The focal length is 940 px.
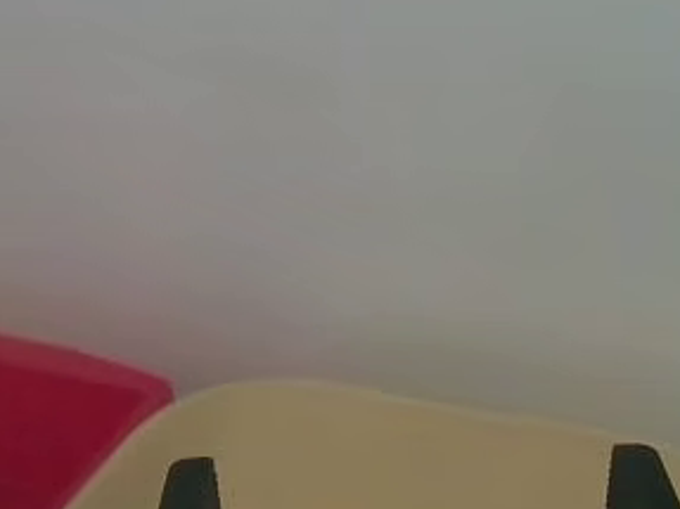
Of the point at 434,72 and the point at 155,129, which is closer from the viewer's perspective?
the point at 434,72

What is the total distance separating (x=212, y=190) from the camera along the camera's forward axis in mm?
390

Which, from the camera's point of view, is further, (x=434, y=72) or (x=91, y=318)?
(x=91, y=318)

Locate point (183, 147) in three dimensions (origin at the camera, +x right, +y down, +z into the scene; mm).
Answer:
(-64, -43, 385)

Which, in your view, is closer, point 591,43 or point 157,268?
point 591,43

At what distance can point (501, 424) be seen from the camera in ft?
1.06

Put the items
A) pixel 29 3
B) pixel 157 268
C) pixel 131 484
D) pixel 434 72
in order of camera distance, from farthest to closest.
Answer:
pixel 157 268 > pixel 29 3 > pixel 434 72 > pixel 131 484

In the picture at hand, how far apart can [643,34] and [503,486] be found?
0.16m

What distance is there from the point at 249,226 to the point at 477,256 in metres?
0.10

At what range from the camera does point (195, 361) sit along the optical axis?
1.437 feet

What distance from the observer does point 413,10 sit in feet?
1.08

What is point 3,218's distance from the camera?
0.43 meters

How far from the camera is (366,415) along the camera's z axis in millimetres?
335

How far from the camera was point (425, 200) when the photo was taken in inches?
14.29

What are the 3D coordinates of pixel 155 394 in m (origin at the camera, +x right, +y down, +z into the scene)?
(-0.067, 0.051, 0.342)

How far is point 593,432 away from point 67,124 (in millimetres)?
245

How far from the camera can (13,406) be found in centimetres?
36.9

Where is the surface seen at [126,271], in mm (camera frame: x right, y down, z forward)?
(-96, 8, 425)

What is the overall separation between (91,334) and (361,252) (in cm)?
15.0

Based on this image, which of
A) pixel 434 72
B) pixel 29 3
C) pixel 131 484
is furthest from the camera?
pixel 29 3

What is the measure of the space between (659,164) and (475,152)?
6.6cm

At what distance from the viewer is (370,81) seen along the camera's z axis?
13.63 inches

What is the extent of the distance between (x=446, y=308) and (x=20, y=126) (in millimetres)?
197
